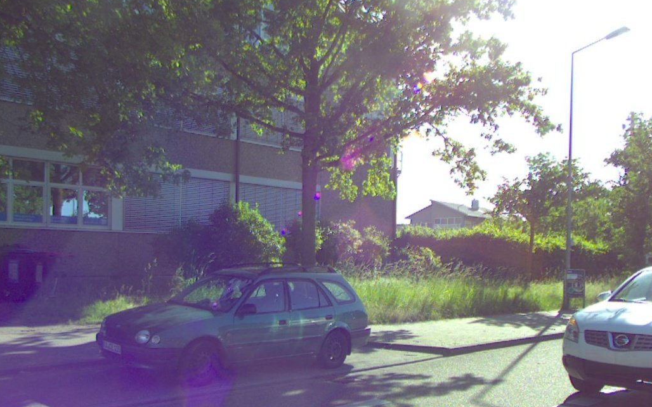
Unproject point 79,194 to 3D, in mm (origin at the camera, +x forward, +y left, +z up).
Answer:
(20300, 8218, 314)

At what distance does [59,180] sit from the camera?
19871 millimetres

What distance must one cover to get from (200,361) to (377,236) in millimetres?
20829

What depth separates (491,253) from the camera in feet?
94.7

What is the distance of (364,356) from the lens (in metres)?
10.2

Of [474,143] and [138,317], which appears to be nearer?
[138,317]

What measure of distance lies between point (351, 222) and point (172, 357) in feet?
77.2

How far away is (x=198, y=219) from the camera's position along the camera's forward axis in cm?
2391

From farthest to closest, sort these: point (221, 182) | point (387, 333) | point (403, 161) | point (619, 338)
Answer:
1. point (403, 161)
2. point (221, 182)
3. point (387, 333)
4. point (619, 338)

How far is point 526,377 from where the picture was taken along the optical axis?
8827 millimetres

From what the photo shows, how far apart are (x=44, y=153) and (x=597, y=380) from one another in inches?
673

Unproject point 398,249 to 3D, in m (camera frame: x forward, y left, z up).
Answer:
(32.56, -3.58, -2.26)

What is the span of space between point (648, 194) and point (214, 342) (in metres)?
31.2

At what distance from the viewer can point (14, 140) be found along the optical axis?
61.2 ft

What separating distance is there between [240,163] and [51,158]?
7.95 metres

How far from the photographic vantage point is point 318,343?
29.4ft

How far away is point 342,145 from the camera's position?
17024mm

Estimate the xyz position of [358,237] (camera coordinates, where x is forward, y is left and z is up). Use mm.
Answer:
(25460, -1245, -1307)

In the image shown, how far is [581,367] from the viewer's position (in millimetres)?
7575

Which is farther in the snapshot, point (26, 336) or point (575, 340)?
point (26, 336)

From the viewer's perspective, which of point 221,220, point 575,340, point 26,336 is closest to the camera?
point 575,340

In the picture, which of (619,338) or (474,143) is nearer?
(619,338)

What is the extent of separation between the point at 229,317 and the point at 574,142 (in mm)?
17608
